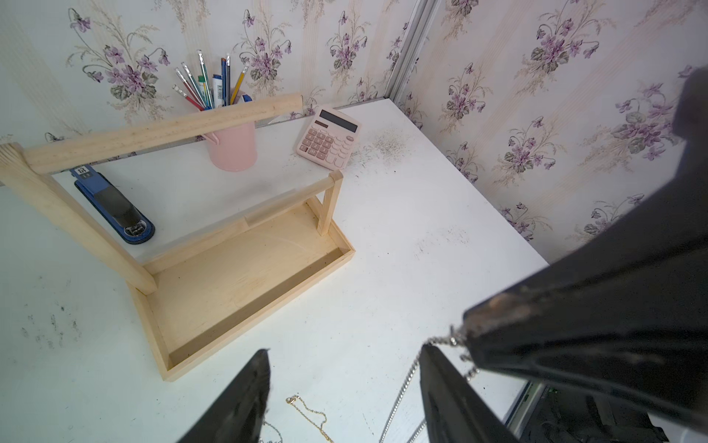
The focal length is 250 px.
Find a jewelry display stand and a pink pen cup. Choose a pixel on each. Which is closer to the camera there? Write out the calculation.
Jewelry display stand: at (205, 291), depth ≈ 37.6 cm
Pink pen cup: at (232, 143), depth ≈ 45.0 cm
Depths: 37.6 < 45.0
Closer: jewelry display stand
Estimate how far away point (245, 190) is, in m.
0.488
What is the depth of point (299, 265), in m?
0.436
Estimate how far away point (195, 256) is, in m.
0.398
